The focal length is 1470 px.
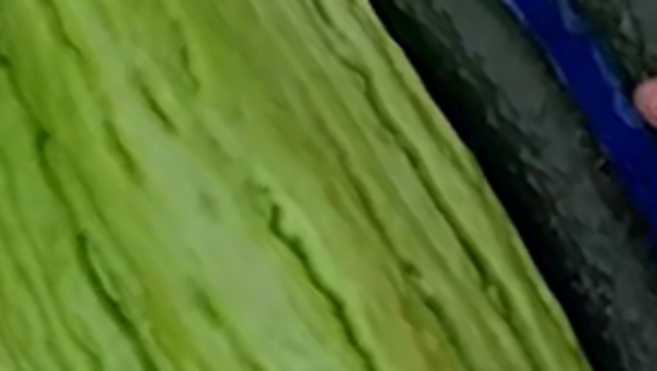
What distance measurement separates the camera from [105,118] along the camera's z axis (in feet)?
1.339

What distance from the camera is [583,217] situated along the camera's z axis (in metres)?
0.542

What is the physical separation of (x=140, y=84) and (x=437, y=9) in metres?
0.187

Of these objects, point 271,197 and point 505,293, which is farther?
point 505,293

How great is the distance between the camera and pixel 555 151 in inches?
21.64

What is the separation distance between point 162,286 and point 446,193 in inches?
6.13

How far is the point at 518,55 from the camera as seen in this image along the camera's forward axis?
0.561 metres

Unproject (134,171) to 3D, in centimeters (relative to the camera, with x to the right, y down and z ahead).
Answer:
(-5.2, -0.4, 40.1)

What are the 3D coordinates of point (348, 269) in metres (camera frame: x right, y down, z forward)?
(0.005, 0.023, 0.398)

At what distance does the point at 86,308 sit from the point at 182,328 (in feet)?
0.214

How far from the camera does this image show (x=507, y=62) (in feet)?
1.833

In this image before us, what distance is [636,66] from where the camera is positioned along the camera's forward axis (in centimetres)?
55.3

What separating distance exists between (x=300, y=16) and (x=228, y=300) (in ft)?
0.579

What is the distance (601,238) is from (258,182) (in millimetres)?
181

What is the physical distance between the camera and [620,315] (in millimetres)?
528

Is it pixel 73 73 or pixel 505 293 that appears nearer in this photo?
pixel 73 73

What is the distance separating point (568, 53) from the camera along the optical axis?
60.3 centimetres

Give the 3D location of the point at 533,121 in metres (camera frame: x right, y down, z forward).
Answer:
(0.077, -0.024, 0.552)

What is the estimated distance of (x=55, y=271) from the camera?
1.498ft

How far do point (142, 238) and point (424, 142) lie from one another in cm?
16.0
